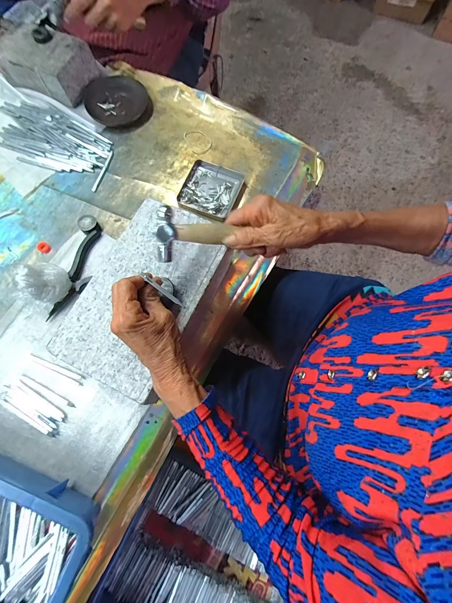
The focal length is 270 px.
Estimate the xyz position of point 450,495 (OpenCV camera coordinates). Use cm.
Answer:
(12.6, 10.9, 15.2)

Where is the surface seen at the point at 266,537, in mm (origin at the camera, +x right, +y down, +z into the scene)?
(35, 206, 236)

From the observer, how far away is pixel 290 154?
503 millimetres

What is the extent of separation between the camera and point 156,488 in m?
0.54

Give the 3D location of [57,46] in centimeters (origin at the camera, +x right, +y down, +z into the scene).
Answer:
(-31.9, -48.3, 51.2)

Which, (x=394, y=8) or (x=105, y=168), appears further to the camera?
(x=394, y=8)

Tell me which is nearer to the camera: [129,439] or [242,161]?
[129,439]

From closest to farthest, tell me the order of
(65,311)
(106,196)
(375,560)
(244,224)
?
(375,560)
(244,224)
(65,311)
(106,196)

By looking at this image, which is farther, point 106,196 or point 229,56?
point 229,56

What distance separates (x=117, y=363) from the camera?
0.32 m

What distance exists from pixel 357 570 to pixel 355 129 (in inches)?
58.71

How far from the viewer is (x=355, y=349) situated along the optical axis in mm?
293

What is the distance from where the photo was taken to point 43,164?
0.51m

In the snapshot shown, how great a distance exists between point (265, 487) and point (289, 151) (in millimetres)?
526

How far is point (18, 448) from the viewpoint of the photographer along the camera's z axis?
36.4cm

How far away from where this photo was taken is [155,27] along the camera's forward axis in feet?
2.07

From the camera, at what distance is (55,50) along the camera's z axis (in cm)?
51.0

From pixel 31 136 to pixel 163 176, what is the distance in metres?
0.28

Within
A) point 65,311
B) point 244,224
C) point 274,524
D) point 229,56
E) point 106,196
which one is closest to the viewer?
point 274,524

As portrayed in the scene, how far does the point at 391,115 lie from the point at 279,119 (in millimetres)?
508

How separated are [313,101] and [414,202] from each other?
2.249 feet

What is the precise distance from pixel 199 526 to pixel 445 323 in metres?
0.57

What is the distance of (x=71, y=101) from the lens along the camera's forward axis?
21.21 inches
